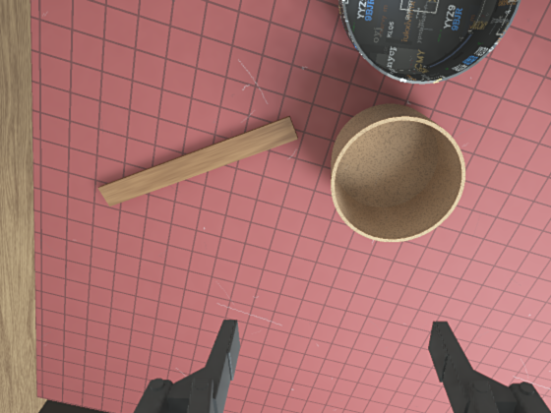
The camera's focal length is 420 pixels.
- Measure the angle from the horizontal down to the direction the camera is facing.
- 65°
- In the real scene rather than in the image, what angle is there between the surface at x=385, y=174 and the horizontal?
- 0°
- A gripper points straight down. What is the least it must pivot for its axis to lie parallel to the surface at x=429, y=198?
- 3°
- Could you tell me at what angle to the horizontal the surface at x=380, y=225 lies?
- 88°
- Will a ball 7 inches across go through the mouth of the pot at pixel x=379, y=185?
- No
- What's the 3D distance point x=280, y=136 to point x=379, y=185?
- 4 inches
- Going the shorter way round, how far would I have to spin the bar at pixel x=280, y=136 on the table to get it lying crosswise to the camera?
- 22°
